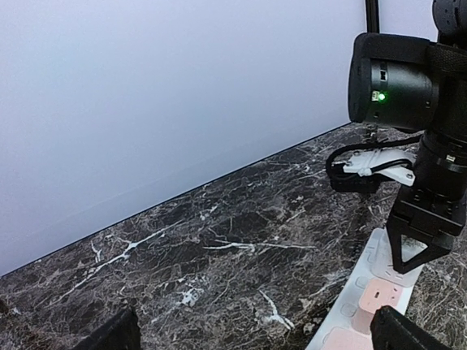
**How far ahead of the fingertips, in the direction they point, is the power strip? In mm, please. A rough figure will do.**
92 mm ahead.

**What side-to-side motion aligns the claw with the power strip? In mm, please. A rough figure will do.**
Roughly 88 mm to the right.

**How far up or down in the gripper frame must the TCP shift to be aligned with the power strip? In mm, please. A rough figure will do.**
That's 173 mm down, gripper frame.

